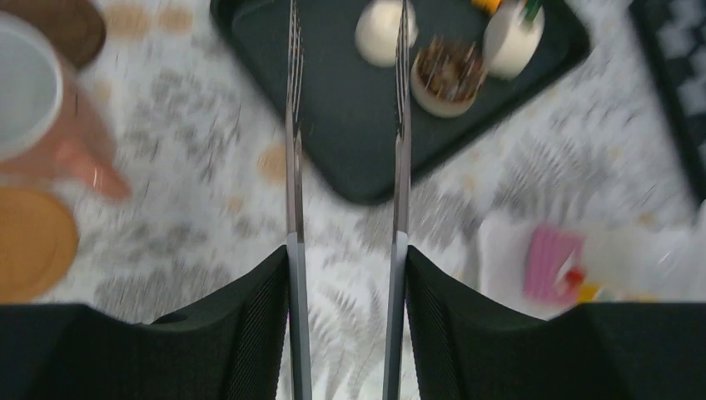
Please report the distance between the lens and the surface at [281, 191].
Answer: Approx. 30.9 centimetres.
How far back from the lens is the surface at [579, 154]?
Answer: Approx. 38.3 centimetres.
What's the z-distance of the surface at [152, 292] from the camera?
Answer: Approx. 27.4 centimetres.
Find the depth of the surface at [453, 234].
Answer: Approx. 33.5 centimetres.
